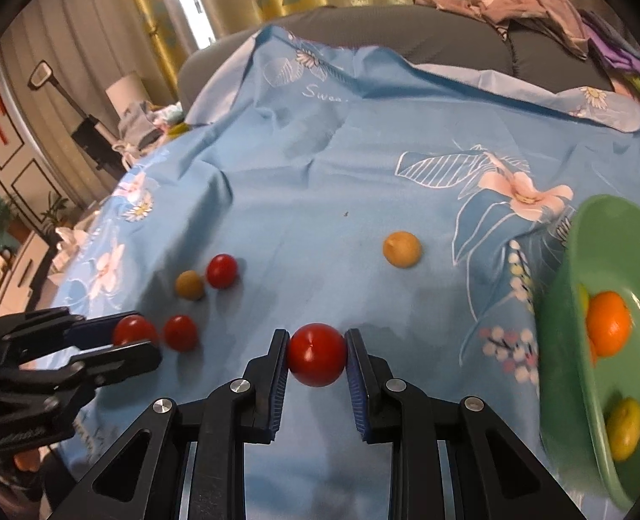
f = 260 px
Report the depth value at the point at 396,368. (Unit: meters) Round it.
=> Close to 0.14 meters.
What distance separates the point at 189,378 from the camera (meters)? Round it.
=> Roughly 0.16 meters.
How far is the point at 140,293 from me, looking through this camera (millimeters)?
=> Around 182 millimeters.
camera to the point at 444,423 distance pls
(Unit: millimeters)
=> Close to 61 millimeters.
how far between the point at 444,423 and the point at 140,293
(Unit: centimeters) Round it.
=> Around 23 centimeters, point to point.
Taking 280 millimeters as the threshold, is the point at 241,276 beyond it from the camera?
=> no
